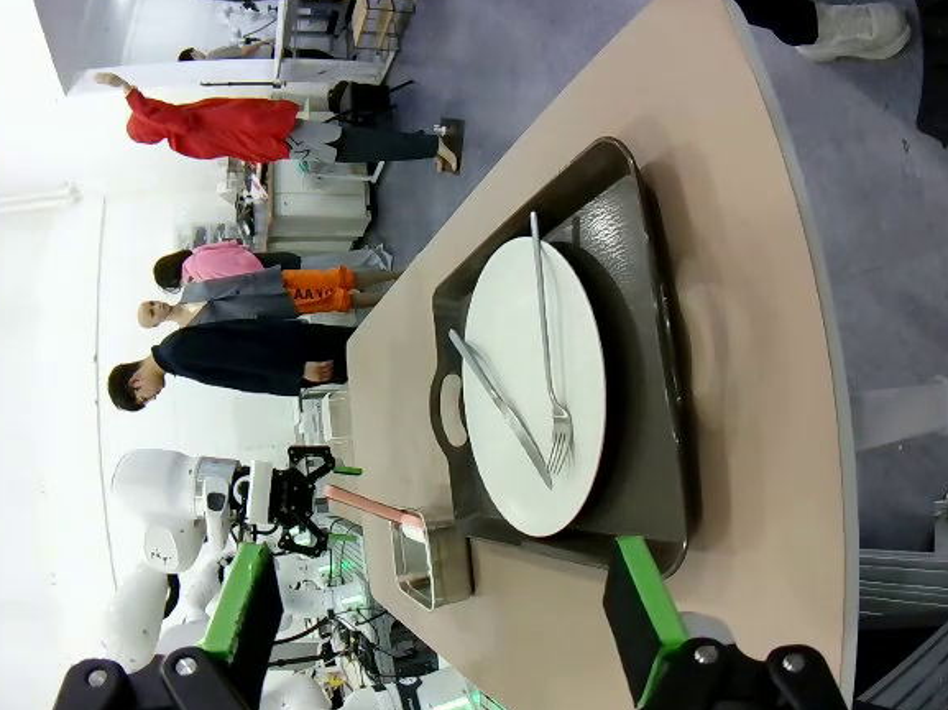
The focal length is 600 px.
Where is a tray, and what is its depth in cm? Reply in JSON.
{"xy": [600, 216], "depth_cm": 42.3}
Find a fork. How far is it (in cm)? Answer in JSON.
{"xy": [562, 421], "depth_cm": 47.1}
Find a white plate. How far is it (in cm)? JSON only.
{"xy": [505, 306], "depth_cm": 54.4}
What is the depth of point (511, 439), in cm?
56.1
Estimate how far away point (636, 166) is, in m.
0.350
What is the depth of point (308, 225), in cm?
440.5
